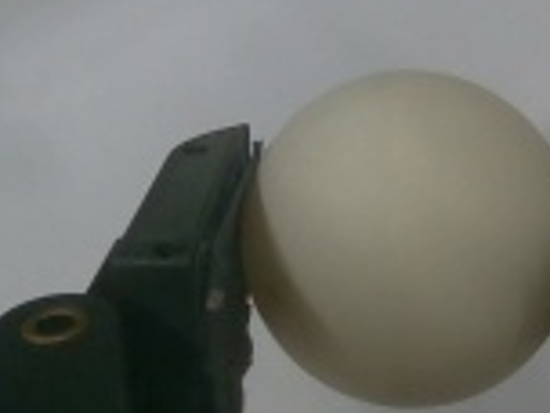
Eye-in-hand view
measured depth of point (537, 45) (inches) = 12
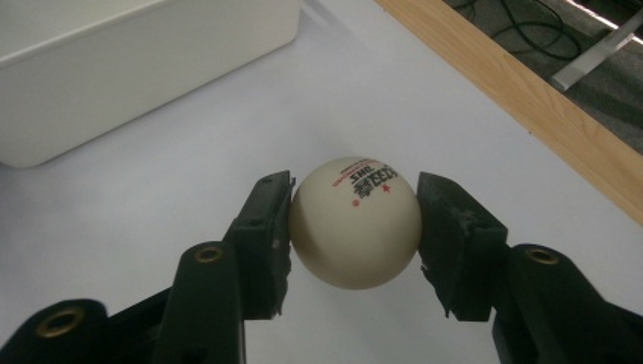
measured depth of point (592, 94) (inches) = 48
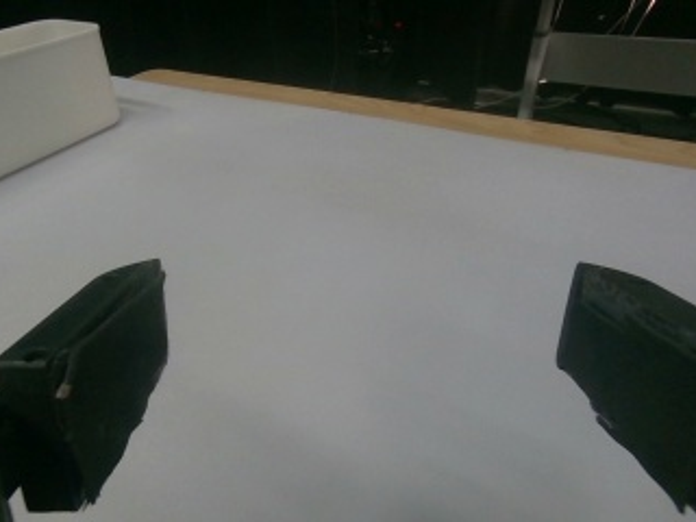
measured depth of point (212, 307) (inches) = 10
